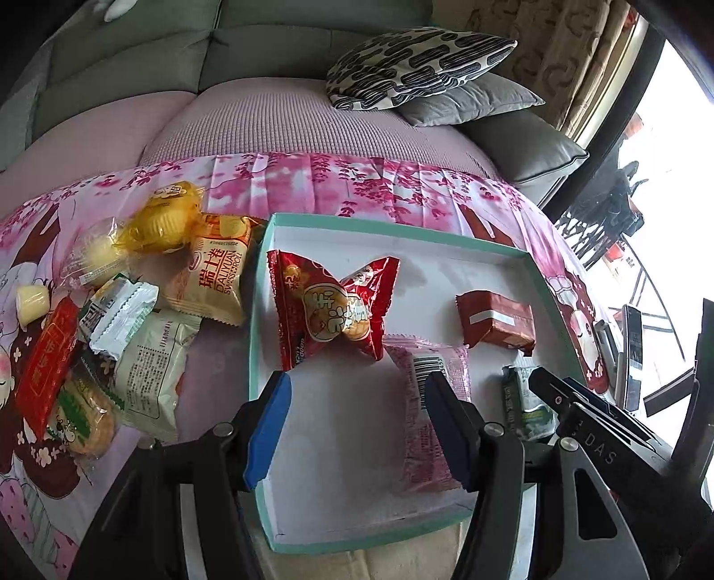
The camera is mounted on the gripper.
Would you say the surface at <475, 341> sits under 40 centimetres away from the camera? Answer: Yep
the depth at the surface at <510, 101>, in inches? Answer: Estimated at 17.6 inches.
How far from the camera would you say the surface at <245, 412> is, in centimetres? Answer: I'd estimate 8.5 centimetres.
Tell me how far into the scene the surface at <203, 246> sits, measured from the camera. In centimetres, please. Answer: It's 16.5 centimetres away.
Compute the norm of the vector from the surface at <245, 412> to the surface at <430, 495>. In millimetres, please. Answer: The distance is about 139 millimetres.
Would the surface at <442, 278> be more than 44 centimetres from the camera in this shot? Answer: Nope
